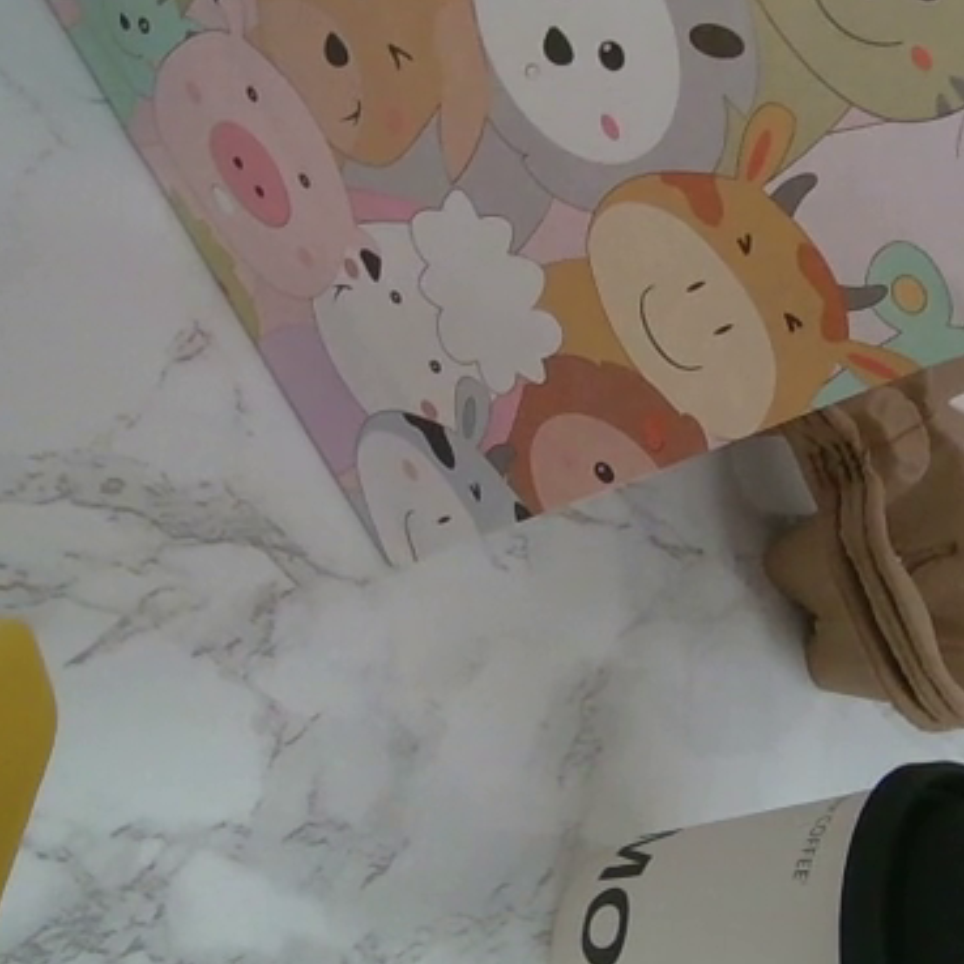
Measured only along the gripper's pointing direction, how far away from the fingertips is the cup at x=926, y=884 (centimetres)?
6.1 cm.
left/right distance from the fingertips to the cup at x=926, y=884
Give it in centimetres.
Right: 7.4 cm.
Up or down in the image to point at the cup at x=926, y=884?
Down.
